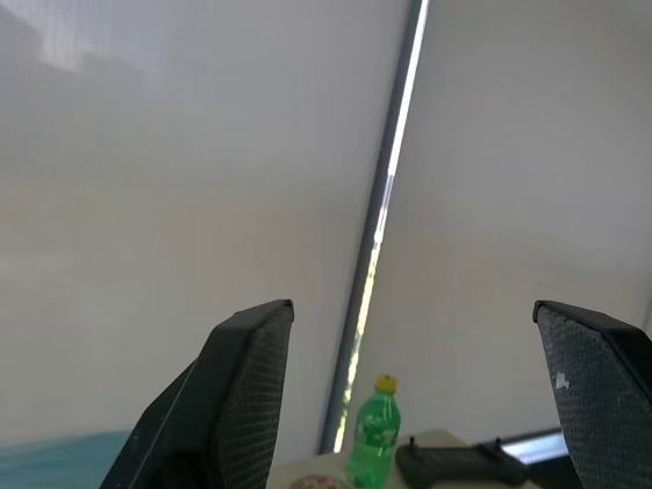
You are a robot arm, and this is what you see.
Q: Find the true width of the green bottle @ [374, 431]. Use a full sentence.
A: A gripper closing on the green bottle @ [374, 431] needs an opening of about 0.062 m.
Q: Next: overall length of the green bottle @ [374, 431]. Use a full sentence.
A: Physically, the green bottle @ [374, 431] is about 0.160 m in length.
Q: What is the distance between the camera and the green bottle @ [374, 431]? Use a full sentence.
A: The green bottle @ [374, 431] is at a depth of 0.631 m.
